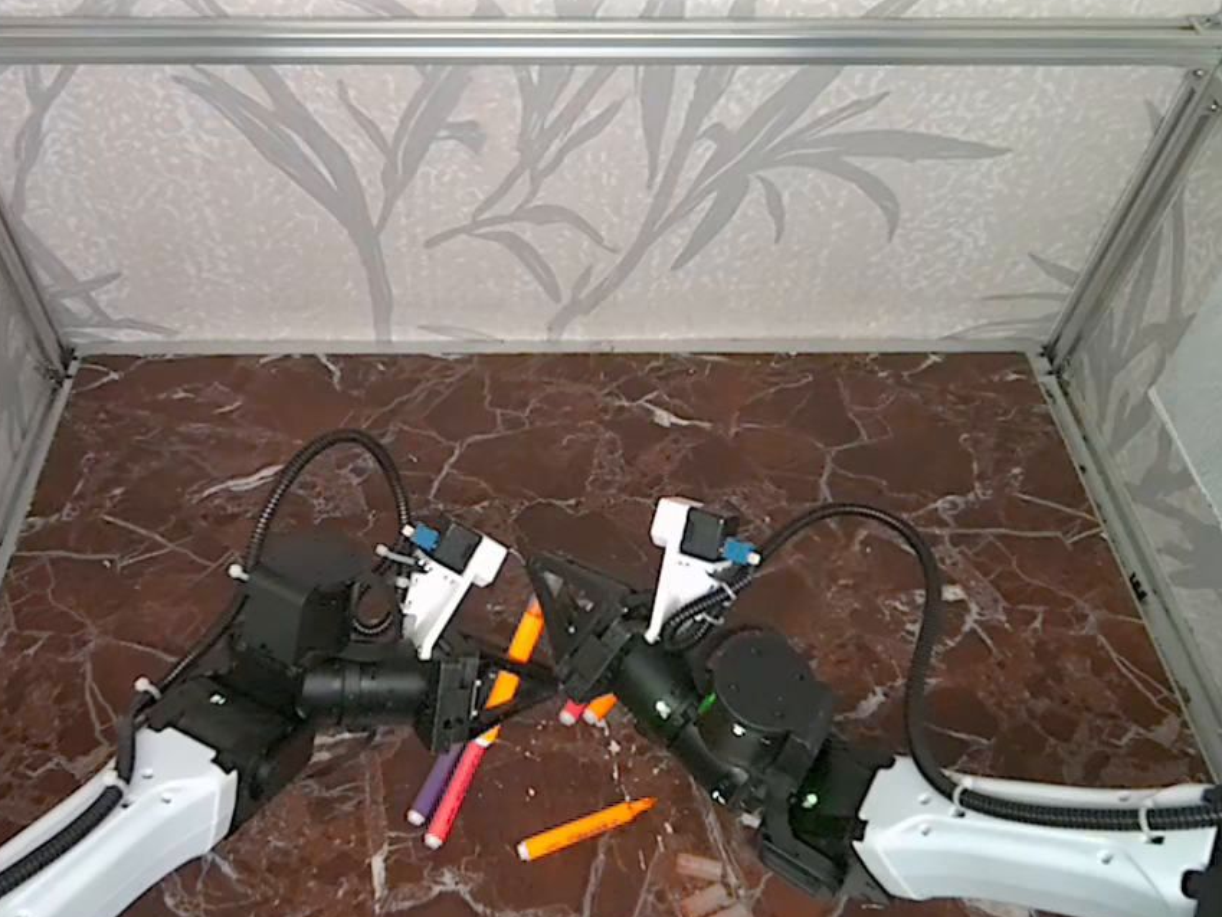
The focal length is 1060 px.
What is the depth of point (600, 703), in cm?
69.6
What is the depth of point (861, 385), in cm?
121.5
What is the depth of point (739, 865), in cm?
86.4
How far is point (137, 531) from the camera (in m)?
1.08
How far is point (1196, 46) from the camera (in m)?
0.96
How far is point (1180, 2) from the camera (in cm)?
96.3
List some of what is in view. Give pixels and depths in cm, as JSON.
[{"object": "orange highlighter", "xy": [557, 835], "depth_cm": 87.8}, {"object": "translucent pen cap lowest", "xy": [710, 904], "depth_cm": 84.0}]
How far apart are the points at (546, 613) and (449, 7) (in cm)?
57.2
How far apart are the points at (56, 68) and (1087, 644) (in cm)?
111.7
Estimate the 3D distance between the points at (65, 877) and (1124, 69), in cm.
110.3
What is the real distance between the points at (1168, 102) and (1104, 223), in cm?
14.8
